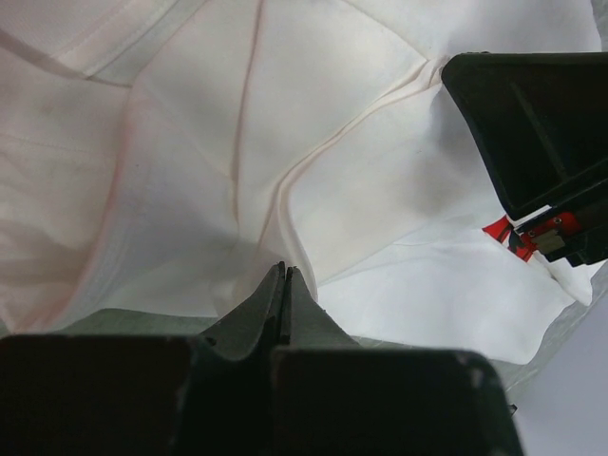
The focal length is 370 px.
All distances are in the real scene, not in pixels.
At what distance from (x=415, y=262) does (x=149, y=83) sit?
0.680ft

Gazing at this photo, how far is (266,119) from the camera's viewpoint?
14.9 centimetres

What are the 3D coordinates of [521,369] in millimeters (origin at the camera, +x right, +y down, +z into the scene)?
(356, 226, 600)

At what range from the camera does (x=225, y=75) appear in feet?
0.45

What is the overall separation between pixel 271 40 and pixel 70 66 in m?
0.07

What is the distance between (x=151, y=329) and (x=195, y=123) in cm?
10.4

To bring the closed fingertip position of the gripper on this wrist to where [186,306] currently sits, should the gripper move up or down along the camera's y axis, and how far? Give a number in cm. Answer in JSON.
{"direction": "down", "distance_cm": 1.9}

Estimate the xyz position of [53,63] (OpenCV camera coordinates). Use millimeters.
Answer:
(-75, -50, 111)

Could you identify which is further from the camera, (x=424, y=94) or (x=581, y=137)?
(x=424, y=94)

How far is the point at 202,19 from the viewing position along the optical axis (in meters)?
0.13

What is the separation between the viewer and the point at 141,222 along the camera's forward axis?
12.8 centimetres

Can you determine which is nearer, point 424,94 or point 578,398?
point 424,94

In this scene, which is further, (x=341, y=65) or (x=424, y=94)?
(x=424, y=94)

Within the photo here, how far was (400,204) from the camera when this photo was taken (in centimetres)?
20.9

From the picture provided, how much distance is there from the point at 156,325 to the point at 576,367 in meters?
0.78

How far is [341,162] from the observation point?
17.8cm

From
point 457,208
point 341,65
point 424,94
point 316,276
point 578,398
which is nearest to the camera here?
point 341,65

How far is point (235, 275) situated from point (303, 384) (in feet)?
0.50

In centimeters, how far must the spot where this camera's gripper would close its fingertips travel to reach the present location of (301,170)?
4.9

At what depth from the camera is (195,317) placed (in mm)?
189

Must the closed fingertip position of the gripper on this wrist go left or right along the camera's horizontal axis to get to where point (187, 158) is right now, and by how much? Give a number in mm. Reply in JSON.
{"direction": "left", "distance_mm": 36}

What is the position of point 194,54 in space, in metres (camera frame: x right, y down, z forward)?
(-0.038, -0.062, 0.129)

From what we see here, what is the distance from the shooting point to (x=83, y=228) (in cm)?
13.3

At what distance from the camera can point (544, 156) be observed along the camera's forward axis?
0.462 ft

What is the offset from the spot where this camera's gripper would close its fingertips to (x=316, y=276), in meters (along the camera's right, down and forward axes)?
(0.014, 0.008, 0.055)

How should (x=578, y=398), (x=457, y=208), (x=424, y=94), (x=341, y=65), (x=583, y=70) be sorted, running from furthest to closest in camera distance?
(x=578, y=398), (x=457, y=208), (x=424, y=94), (x=341, y=65), (x=583, y=70)

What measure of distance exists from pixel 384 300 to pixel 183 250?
16.3 cm
